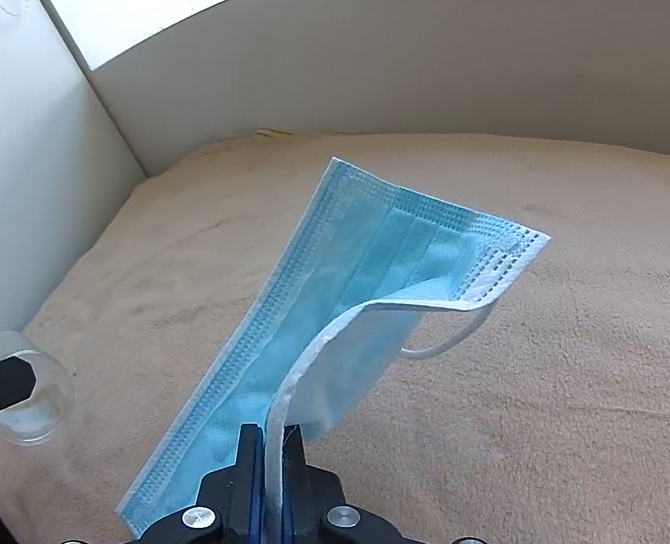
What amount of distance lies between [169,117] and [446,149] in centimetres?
39.1

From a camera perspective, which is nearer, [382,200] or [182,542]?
[182,542]

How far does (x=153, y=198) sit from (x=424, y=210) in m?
0.385

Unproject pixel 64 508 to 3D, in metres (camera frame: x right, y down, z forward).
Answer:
(-0.134, 0.117, 0.150)

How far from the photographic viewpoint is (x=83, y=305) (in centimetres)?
30.4

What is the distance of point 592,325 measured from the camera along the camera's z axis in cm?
15.7

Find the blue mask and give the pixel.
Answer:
(346, 313)

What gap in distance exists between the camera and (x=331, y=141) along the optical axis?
1.267 feet

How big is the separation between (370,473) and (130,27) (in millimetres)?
720

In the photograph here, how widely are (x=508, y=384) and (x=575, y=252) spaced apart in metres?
0.091

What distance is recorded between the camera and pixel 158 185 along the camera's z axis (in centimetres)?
46.2

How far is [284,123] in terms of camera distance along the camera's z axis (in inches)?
18.63

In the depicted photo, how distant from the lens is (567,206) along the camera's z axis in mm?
221

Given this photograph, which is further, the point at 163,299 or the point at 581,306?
the point at 163,299

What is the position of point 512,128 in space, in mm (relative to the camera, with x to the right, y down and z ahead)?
(181, -147, 373)

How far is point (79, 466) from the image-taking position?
0.555 feet

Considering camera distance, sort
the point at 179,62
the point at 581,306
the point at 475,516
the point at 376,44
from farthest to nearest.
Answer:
the point at 179,62 → the point at 376,44 → the point at 581,306 → the point at 475,516

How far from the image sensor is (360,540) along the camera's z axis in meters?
0.065
